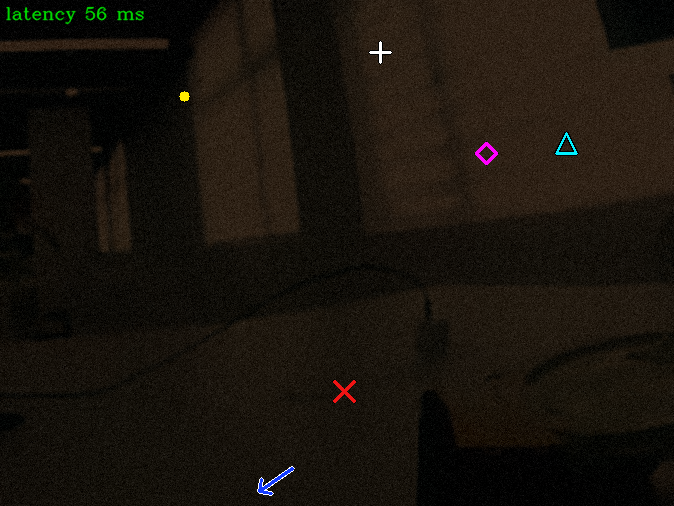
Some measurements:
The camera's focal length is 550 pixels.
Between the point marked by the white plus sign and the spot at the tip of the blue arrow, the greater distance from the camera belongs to the point marked by the white plus sign.
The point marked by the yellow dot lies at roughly 4.6m from the camera.
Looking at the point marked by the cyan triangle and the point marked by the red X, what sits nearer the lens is the point marked by the red X.
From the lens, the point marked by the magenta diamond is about 1.9m away.
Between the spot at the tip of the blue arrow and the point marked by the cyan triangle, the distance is 1.5m.
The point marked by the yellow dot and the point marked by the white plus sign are 2.9m apart.
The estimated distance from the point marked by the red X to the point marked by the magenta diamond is 1.5m.
